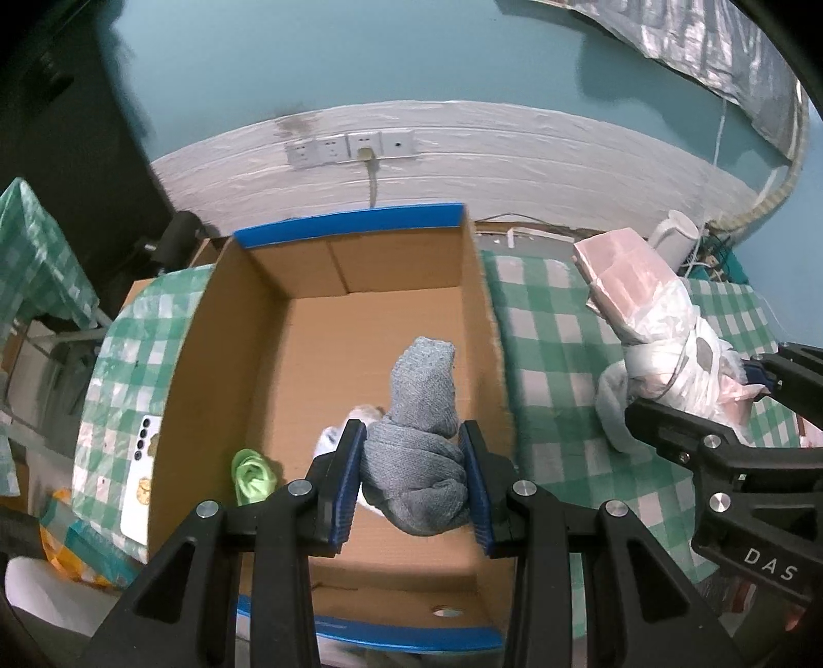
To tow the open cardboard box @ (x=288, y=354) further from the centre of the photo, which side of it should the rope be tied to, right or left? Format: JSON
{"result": "left"}
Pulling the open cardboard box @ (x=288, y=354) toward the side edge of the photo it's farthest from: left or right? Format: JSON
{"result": "right"}
